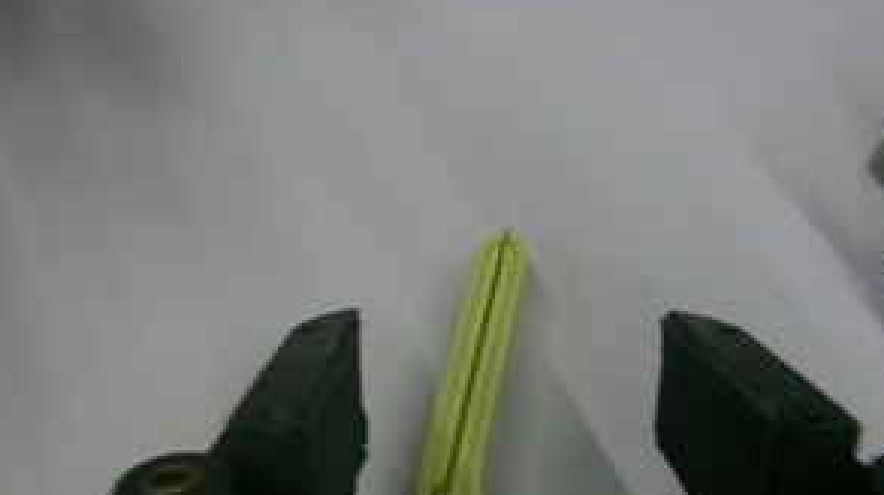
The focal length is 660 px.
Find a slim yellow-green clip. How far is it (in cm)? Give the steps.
Location: (475, 399)
Edges: (432, 409), (494, 420)
Size in the image = √((494 - 432)² + (420 - 409)²) = 63 px
True size ≈ 1.1 cm
Depth = focal length · true size / size in the image = 660 · 1.1 / 63 = 11.5 cm
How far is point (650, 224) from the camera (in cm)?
14.3
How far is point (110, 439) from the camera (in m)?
0.123
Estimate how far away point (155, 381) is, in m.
0.127
